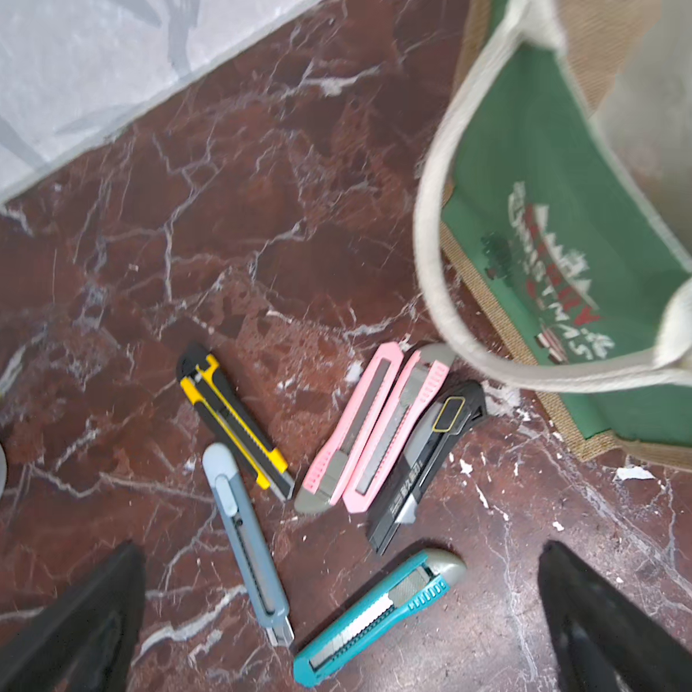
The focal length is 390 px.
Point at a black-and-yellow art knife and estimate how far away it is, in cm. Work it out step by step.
Pixel: (203, 380)
Edges: (184, 353), (286, 500)
Size in pixels = sqrt((286 - 184)**2 + (500 - 353)**2) = 179 px
True size ~ 15.8 cm
Distance from the camera = focal length * true size / size in pixels = 390 * 15.8 / 179 = 34.4 cm
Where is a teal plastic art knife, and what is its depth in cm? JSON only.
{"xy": [430, 572], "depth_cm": 30.9}
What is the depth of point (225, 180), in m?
0.416
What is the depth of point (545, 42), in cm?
14.2
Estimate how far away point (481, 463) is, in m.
0.332
